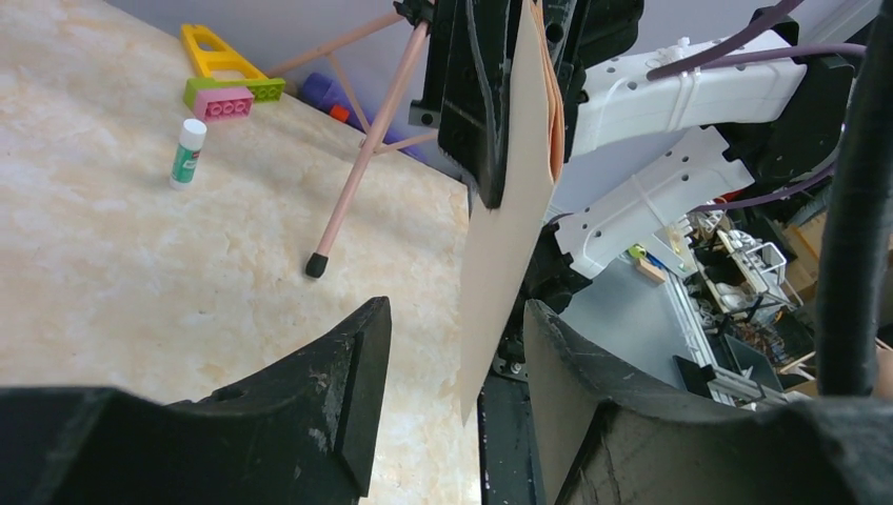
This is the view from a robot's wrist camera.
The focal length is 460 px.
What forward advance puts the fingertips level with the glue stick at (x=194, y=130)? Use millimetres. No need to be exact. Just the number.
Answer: 277
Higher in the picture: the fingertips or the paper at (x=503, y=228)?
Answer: the paper at (x=503, y=228)
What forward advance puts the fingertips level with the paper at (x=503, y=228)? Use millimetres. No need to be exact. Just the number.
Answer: 37
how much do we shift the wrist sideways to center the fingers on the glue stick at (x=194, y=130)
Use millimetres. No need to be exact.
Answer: left by 243
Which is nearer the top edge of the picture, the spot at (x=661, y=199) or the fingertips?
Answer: the spot at (x=661, y=199)
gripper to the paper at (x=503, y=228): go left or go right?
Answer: right
